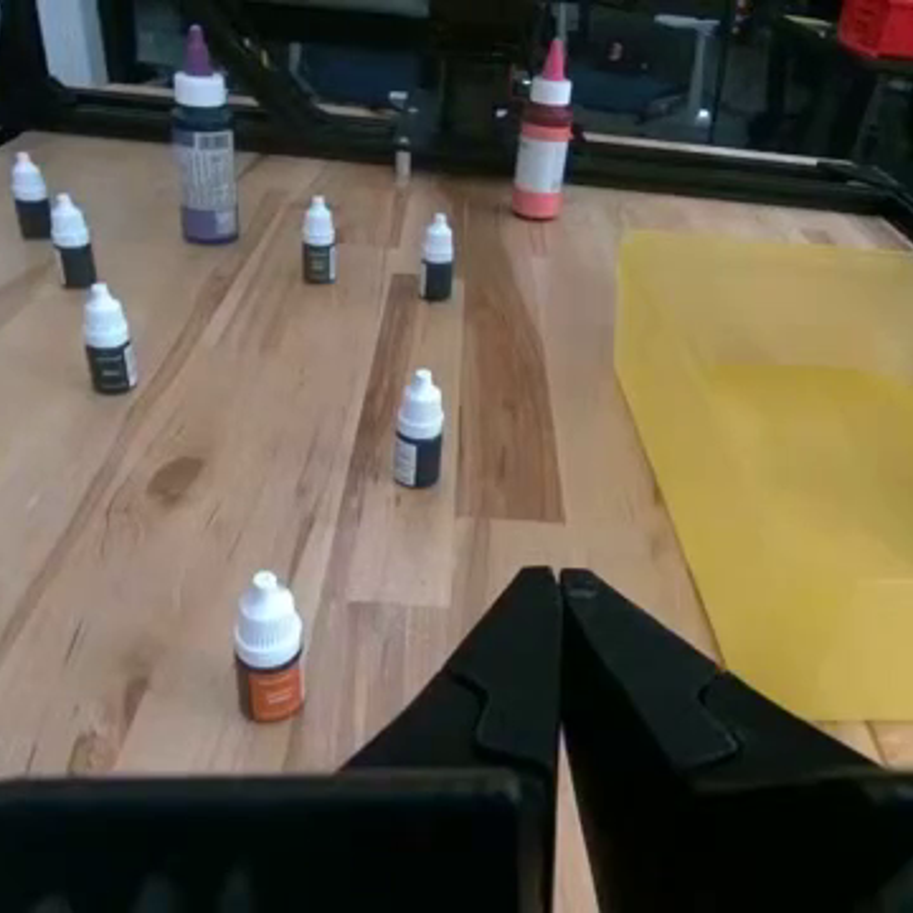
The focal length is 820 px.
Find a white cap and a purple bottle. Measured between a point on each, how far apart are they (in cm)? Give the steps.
White cap: at (265, 625), depth ≈ 22.5 cm
Purple bottle: at (204, 125), depth ≈ 48.0 cm
Offset in the image plane ≈ 26.2 cm
Depth offset = 48.0 - 22.5 = 25.5 cm
Distance = √(offset in the image plane² + depth offset²) = √(26.2² + 25.5²) = 36.6 cm
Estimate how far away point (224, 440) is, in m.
0.353
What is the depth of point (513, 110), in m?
0.673
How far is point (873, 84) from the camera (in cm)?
272.0
